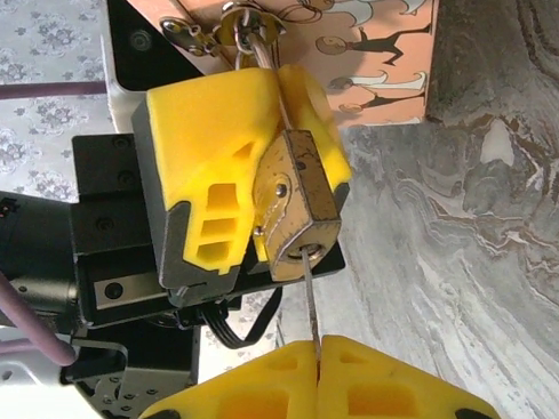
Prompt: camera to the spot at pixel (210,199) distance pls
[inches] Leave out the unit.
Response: 4.6

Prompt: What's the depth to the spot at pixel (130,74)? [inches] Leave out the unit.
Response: 7.1

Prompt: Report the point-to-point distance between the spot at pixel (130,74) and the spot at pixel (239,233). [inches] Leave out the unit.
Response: 3.6

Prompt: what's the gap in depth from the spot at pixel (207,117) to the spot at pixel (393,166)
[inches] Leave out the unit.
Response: 6.3

